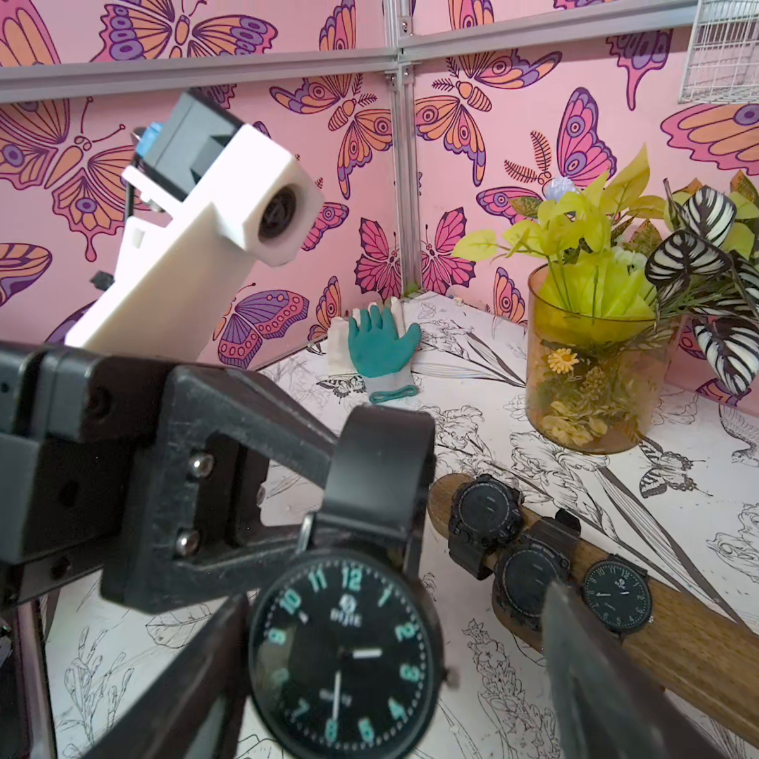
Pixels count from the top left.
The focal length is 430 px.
[request] From the camera, how far is the black watch at [346, 649]? I need it in centimetres. Tell me briefly.
[reply] Seen from the camera, the black watch at [346, 649] lies at a depth of 7.5 centimetres.
[request] Which way is the stand at [723, 656] from the gripper, left or right? Tell me briefly.
[reply] Relative to the end effector, the stand at [723, 656] falls on the right.
[request] Along the viewing direction, how far away is the stand at [723, 656]? I need it in centimetres. Tell me briefly.
[reply] The estimated depth of the stand at [723, 656] from the camera is 24.4 centimetres.
